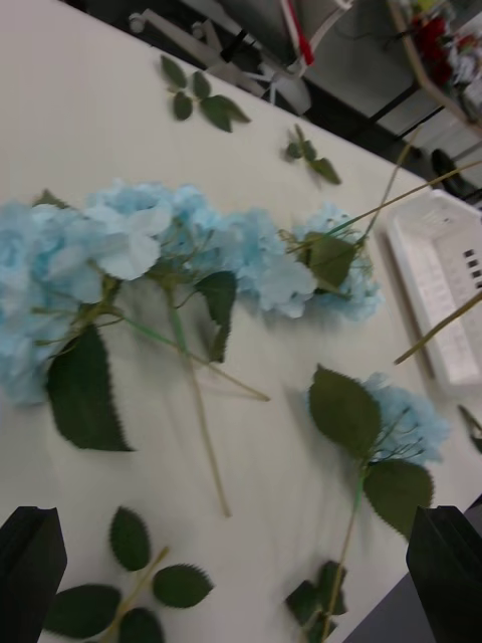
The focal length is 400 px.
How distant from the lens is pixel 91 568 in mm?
279

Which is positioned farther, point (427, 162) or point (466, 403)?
point (427, 162)

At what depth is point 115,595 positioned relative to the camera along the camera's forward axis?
0.913ft

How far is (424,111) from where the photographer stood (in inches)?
123.92

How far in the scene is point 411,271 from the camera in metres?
0.729

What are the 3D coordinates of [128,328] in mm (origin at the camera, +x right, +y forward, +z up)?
(-100, 357, -6)

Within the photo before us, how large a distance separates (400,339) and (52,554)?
2.230 ft

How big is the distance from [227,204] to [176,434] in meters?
0.296

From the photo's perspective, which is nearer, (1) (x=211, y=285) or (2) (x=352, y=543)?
(1) (x=211, y=285)

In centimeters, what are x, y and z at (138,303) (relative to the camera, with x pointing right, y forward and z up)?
(-9.5, 37.2, 1.7)

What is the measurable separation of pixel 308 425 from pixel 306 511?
0.094 meters

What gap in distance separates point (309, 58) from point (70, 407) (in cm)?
159.8

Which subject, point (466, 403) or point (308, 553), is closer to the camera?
point (308, 553)

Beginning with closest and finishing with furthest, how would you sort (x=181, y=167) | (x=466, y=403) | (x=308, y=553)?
(x=308, y=553) < (x=181, y=167) < (x=466, y=403)

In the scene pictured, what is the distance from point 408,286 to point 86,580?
67.6cm

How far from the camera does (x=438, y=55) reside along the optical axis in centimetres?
174.5

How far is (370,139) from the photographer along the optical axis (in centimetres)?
297.1

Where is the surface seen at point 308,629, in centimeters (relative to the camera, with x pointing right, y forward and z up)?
(6.5, 36.0, -28.5)

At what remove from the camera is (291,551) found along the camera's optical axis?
0.394m

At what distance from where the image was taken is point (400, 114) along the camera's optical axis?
312.8 centimetres

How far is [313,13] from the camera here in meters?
1.451

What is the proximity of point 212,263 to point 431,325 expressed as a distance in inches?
19.68

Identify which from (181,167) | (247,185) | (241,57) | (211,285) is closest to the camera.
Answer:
(211,285)
